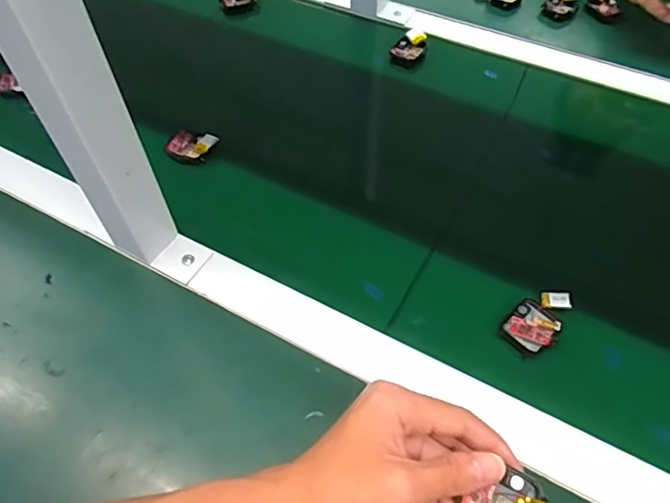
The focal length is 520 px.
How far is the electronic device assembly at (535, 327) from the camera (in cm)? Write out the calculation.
Opposite edges: (500, 325), (563, 325)
Real span ≈ 5.0 cm
Span in the image = 563 - 500 = 63 px
Distance = focal length × real span / span in the image = 520 × 5.0 / 63 = 41.3 cm
